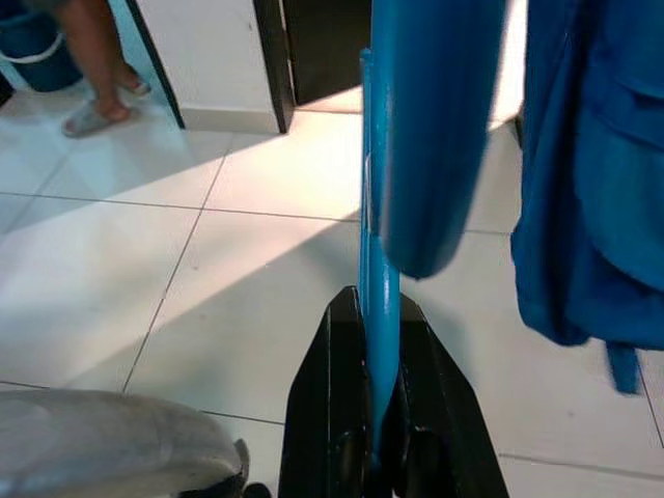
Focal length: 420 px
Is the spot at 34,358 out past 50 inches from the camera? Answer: no
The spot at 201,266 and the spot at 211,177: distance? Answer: 11.4 inches
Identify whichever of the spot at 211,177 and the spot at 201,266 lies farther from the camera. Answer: the spot at 211,177
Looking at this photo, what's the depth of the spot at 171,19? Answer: 39.7 inches
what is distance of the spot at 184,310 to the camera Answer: 37.2 inches
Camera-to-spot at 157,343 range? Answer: 35.7 inches
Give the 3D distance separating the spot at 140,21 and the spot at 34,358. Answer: 31.8 inches
